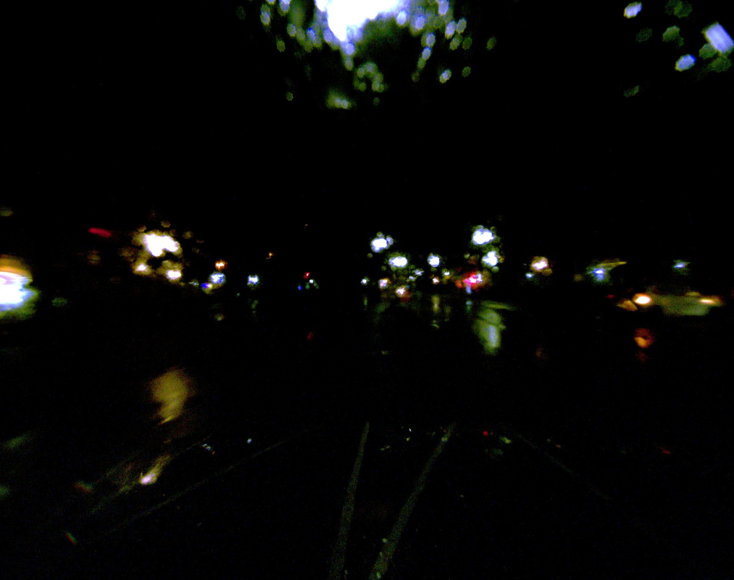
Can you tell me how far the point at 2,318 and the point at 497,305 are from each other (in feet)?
76.7

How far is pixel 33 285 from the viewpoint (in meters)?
7.42

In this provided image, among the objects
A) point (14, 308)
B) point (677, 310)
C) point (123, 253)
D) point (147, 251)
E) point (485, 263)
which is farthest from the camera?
point (485, 263)

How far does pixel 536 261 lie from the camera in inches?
597

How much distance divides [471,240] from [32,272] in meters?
74.4

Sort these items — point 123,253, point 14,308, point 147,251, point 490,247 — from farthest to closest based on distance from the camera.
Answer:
point 490,247 > point 123,253 > point 147,251 > point 14,308

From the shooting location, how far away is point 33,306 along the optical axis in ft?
24.3

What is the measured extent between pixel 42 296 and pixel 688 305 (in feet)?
73.7

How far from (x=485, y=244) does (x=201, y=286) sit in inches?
2148

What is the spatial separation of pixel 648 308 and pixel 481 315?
6246mm

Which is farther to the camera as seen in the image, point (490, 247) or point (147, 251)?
point (490, 247)

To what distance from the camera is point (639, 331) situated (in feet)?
27.5

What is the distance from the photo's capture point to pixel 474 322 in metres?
10.9

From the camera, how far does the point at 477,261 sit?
61879 millimetres

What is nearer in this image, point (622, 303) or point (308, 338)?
point (308, 338)

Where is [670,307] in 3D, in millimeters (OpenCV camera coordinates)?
(12011, 589, 10244)

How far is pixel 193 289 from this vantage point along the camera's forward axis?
131 feet

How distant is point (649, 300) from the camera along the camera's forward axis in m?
10.3

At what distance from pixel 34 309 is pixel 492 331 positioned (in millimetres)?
13936

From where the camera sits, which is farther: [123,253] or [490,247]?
[490,247]

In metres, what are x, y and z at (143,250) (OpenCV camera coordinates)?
(-12.69, -2.40, 14.55)

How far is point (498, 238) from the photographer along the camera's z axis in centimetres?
6349

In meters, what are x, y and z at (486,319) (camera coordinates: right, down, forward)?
(5.36, 1.23, 11.70)
